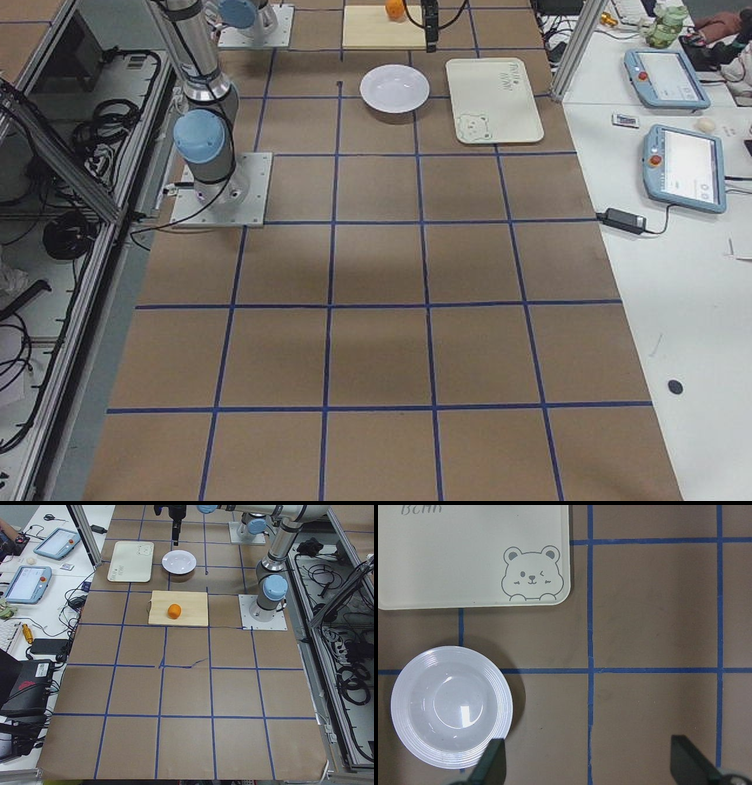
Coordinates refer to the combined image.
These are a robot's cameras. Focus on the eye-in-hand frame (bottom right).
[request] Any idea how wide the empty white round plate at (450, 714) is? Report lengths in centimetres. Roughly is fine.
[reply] 22 centimetres
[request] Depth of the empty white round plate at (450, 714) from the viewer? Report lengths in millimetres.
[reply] 511 millimetres
